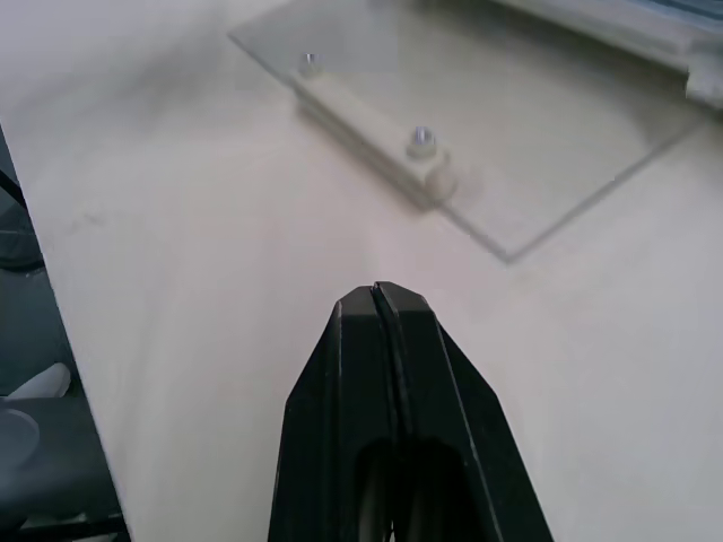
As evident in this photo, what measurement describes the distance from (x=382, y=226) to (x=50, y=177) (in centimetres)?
23.2

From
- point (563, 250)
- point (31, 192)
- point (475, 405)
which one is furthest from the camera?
point (31, 192)

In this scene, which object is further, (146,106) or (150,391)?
(146,106)

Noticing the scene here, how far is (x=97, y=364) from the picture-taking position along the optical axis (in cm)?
19.8

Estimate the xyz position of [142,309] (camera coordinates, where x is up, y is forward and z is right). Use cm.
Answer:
(-2.0, 21.2, -10.0)

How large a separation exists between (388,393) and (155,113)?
1.047 feet

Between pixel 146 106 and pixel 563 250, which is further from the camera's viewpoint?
pixel 146 106

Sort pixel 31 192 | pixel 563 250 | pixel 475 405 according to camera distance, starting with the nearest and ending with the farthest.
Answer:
pixel 475 405 < pixel 563 250 < pixel 31 192

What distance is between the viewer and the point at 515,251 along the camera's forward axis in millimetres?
188

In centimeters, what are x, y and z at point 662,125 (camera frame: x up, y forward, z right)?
(6.7, 20.7, 14.6)

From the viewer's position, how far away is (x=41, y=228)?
26.2 cm

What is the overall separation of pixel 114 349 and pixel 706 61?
0.292 m

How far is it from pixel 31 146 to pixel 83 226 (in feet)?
0.380

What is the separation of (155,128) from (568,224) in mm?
267

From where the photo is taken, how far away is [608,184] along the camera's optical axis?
197 mm

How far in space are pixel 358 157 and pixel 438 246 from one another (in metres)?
0.075

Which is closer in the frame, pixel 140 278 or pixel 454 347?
pixel 454 347

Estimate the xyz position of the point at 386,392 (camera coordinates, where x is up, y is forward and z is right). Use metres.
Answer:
(-0.017, 0.062, 0.005)

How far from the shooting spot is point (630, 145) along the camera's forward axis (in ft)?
0.674

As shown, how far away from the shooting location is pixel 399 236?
205 millimetres

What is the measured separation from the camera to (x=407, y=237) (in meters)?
0.204

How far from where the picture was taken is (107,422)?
0.586 feet

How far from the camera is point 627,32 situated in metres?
0.209
